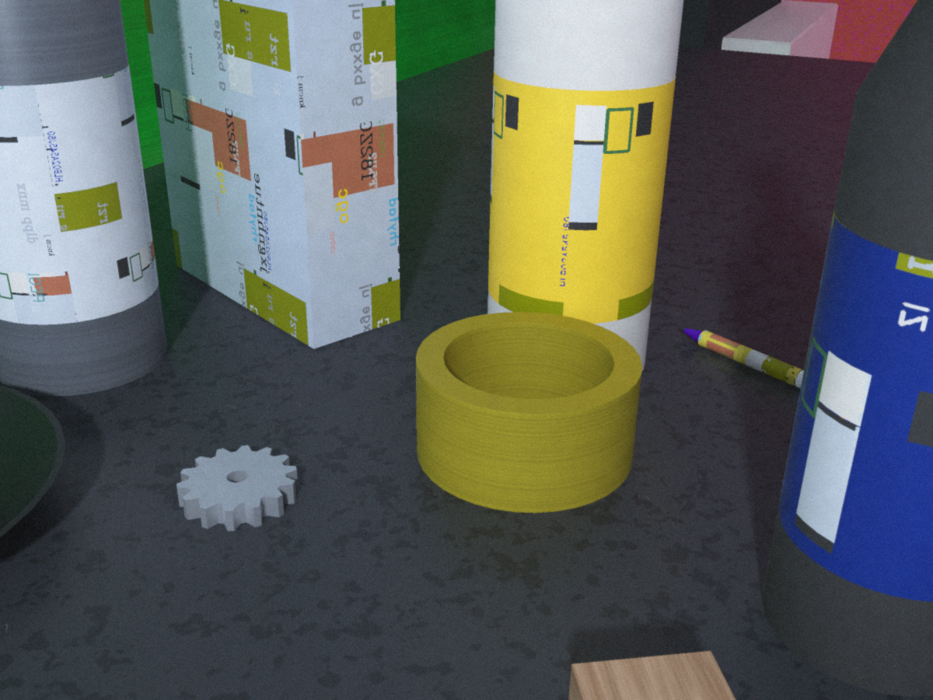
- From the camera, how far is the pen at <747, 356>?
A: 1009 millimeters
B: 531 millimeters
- B
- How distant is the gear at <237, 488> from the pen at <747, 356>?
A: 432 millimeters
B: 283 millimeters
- B
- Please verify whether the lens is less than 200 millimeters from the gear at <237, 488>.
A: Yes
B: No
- B
